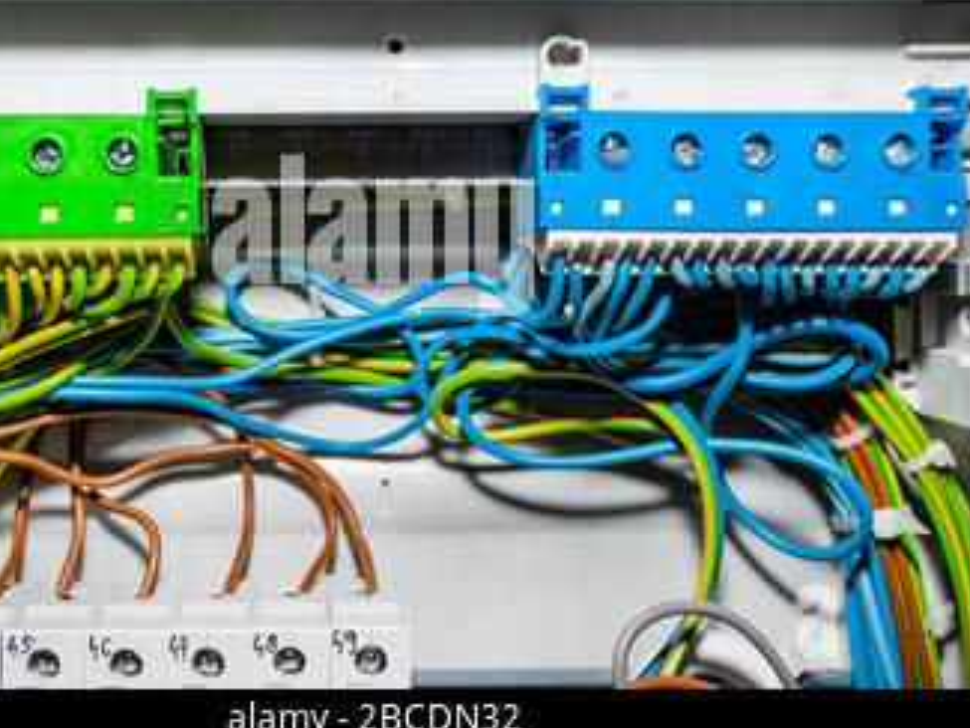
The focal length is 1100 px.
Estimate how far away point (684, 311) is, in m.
0.280
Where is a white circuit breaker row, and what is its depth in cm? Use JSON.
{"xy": [168, 642], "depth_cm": 24.5}
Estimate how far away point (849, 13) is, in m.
0.260
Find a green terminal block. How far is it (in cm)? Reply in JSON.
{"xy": [10, 186], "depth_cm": 23.9}
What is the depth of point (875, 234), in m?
0.244
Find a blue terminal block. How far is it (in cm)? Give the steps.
Position in the image: (750, 183)
Endpoints: (523, 171), (965, 183)
Size in pixels = sqrt((965 - 523)^2 + (183 - 171)^2) = 442 px
Actual size: about 9.8 cm
Distance from the camera = focal length * actual size / size in pixels = 1100 * 9.8 / 442 = 24.4 cm
